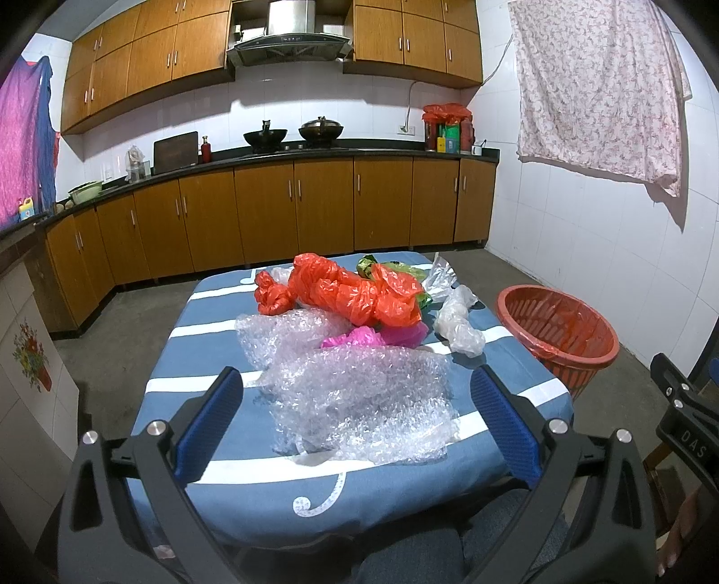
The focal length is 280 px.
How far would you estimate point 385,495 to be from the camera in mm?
194

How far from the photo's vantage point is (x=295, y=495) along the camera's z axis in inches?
7.43

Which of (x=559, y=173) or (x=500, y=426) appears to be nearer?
(x=500, y=426)

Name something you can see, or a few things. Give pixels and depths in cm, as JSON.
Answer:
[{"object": "bubble wrap", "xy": [359, 399], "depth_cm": 23.5}]

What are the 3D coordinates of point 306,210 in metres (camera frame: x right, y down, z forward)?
(-0.326, -0.526, 1.669)

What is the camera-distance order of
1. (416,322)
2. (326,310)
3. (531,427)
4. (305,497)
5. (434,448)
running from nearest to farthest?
1. (531,427)
2. (305,497)
3. (434,448)
4. (416,322)
5. (326,310)

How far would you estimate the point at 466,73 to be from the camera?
1566 mm

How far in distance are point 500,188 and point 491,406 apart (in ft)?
7.271

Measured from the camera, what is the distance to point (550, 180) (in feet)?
4.413

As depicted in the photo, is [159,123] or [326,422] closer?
[326,422]

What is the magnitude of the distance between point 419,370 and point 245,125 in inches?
87.24

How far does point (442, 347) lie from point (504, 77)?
7.309 feet

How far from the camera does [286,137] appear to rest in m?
1.860

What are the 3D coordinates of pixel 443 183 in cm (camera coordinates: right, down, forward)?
(60.9, -78.9, 180.0)

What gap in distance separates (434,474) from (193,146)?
2361 millimetres

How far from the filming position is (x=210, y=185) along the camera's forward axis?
1.422m

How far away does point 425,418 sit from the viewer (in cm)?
25.1

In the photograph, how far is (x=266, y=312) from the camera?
1.243ft
